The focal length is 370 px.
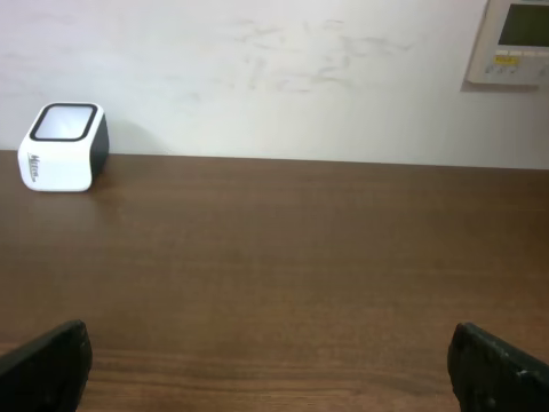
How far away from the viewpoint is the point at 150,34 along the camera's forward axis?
0.524 m

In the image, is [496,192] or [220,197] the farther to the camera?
[496,192]

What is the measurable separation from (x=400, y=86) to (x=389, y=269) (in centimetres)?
31.9

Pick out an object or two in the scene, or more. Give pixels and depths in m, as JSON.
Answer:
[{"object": "wall panel", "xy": [546, 40], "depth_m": 0.545}, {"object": "scanner", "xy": [63, 147], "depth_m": 0.469}]

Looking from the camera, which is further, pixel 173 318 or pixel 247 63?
pixel 247 63

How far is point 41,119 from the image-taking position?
501 millimetres

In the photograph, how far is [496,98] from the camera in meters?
0.587

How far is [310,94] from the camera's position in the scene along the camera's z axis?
0.575 metres

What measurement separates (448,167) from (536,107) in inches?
6.27

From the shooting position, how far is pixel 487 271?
1.300ft

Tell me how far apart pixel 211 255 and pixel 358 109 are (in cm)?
34.8

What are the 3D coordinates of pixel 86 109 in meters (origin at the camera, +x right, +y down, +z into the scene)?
(-0.270, -0.139, 0.523)

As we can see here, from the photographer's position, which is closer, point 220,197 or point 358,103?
point 220,197

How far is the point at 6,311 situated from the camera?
1.016ft

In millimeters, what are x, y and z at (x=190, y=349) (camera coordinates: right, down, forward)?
(-66, 112, 288)

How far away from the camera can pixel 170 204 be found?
48.0cm

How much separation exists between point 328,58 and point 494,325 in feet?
1.336

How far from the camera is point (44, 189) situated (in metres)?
0.484
